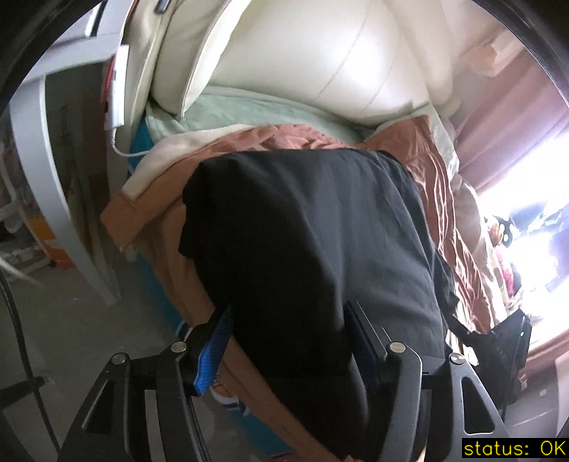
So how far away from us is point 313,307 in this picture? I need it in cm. 9.4 cm
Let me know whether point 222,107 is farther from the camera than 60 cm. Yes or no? No
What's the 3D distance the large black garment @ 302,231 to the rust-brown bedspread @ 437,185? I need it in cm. 74.1 cm
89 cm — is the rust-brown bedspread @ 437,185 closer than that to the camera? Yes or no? Yes
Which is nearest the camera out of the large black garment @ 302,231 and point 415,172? The large black garment @ 302,231
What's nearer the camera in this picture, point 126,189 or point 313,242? Point 313,242
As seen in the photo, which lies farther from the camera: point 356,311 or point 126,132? Point 126,132
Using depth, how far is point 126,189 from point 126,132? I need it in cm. 8.9 cm
